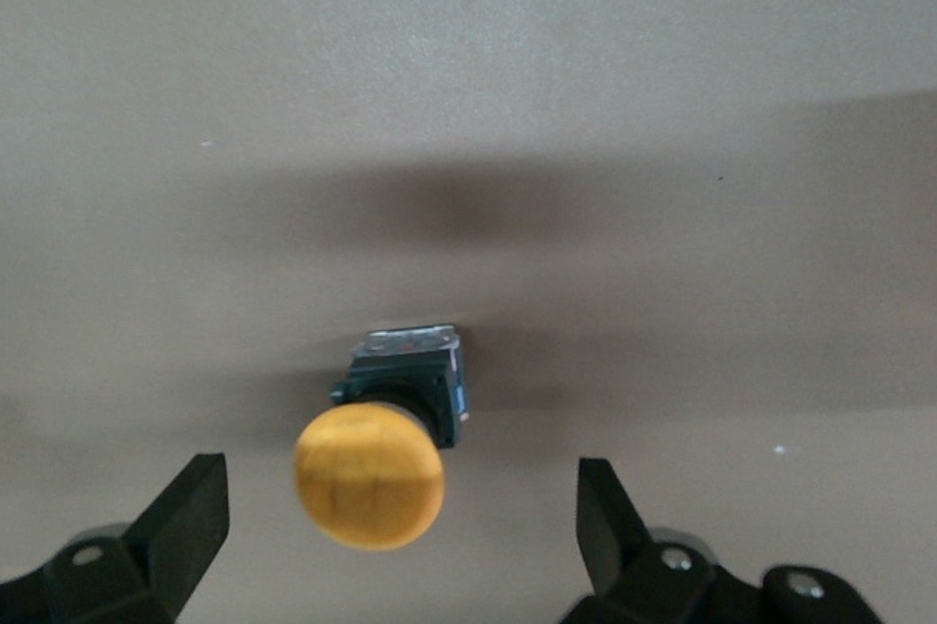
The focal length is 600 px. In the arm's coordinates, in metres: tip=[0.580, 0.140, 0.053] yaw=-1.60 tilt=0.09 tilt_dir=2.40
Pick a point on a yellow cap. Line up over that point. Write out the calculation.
Yellow cap: at (369, 475)
Going straight down, the gripper lands at: (408, 473)
Error right in the image ≈ -0.007 m
Error up in the image ≈ 0.013 m
Image right, in the arm's axes = (cos(yaw), sin(yaw)) = (cos(-1.60), sin(-1.60)) = (-0.029, -1.000)
Image up, in the arm's axes = (-sin(yaw), cos(yaw)) = (1.000, -0.029)
Move = error right × image right + error up × image up = -0.007 × (-0.029, -1.000) + 0.013 × (1.000, -0.029) = (0.013, 0.007) m
Goal = tip + move = (0.580, 0.140) + (0.013, 0.007) = (0.593, 0.147) m
Distance to move = √(0.013² + 0.007²) = 0.015 m
Lined up before the move (within 0.02 m)? 0.015 < 0.02, so yes
